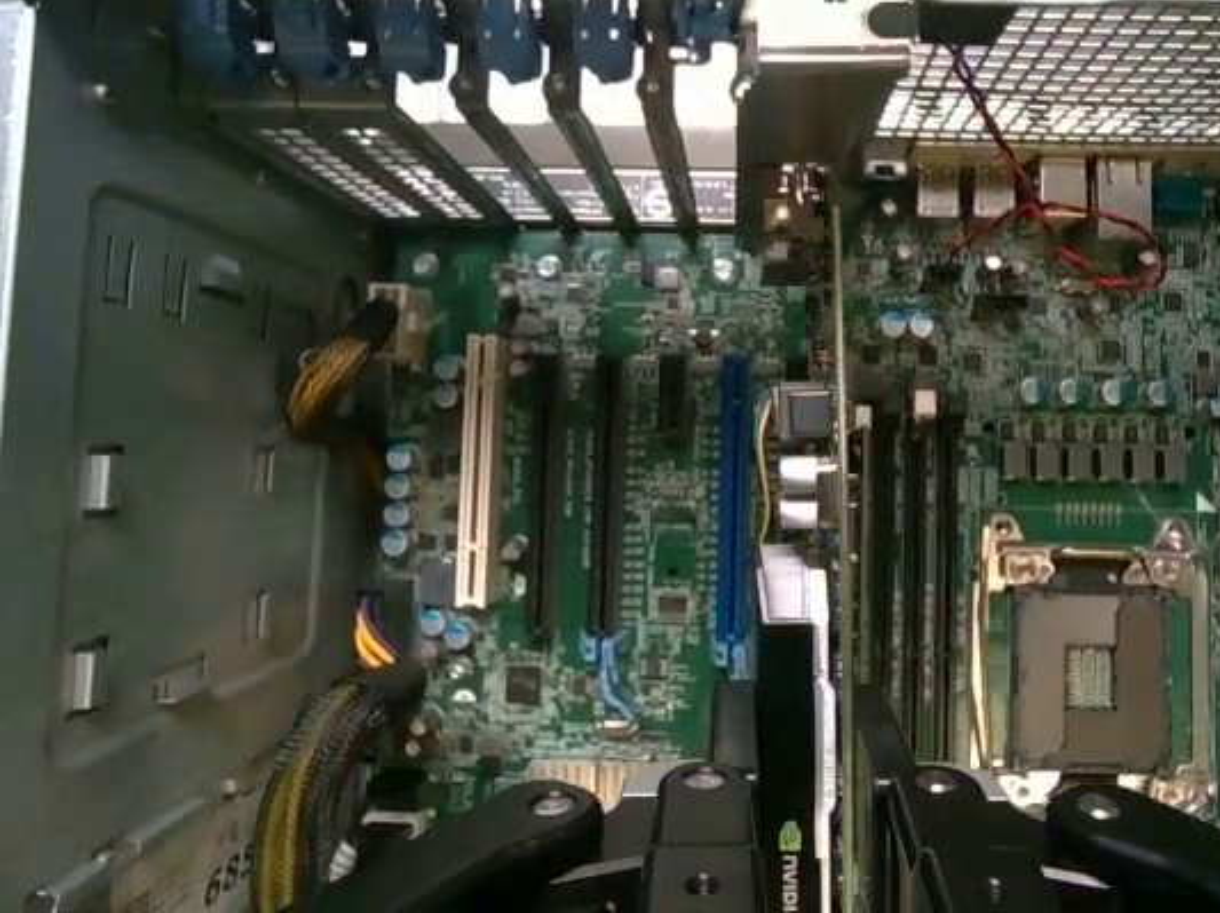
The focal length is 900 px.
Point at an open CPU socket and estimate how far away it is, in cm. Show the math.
Location: (1099, 676)
Edges: (971, 664), (1211, 664)
Apparent size = 1211 - 971 = 240 px
Physical size ≈ 7.8 cm
Distance = focal length × physical size / apparent size = 900 × 7.8 / 240 = 29.2 cm
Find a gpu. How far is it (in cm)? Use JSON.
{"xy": [793, 719], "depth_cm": 11.8}
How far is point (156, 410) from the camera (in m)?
0.194
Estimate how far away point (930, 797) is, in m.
0.096
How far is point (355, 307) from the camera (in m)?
0.292
